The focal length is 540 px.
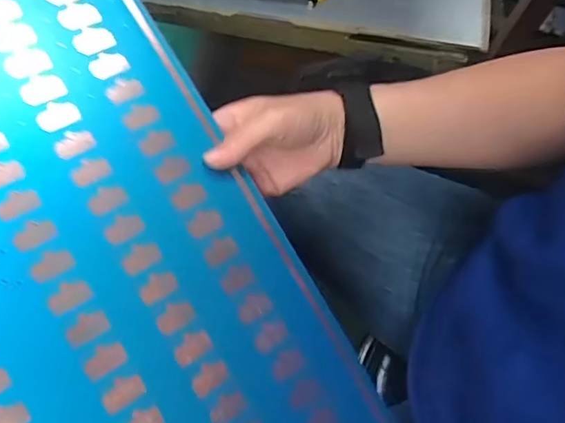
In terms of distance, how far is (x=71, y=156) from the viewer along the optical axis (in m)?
0.338

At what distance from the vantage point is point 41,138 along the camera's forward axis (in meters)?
0.334

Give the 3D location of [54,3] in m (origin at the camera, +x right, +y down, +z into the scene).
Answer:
(-0.159, -0.146, 0.364)

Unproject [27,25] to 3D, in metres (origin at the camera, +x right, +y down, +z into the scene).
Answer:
(-0.174, -0.127, 0.352)

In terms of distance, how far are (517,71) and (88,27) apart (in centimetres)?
31.7

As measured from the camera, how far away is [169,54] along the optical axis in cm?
39.2

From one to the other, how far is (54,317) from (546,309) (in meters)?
0.277

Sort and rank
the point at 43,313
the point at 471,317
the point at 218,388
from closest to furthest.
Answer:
the point at 43,313, the point at 218,388, the point at 471,317

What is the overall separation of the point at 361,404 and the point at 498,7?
0.867 meters

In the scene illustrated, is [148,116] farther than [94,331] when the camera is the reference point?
Yes

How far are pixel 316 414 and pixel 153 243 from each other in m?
0.155

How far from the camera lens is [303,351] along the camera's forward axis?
14.59 inches

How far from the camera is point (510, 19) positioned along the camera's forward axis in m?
0.621

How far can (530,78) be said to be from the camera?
0.423 metres

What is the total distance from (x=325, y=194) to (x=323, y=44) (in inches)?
7.85

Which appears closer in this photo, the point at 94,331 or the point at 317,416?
the point at 94,331

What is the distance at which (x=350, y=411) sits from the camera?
0.372m

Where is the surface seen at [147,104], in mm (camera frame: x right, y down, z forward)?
(-94, -75, 370)

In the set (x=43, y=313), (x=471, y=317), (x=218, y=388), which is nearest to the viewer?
(x=43, y=313)

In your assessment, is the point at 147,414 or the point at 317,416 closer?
the point at 147,414

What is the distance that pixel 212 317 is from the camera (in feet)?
1.143

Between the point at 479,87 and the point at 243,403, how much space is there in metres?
0.287

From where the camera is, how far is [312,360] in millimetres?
371
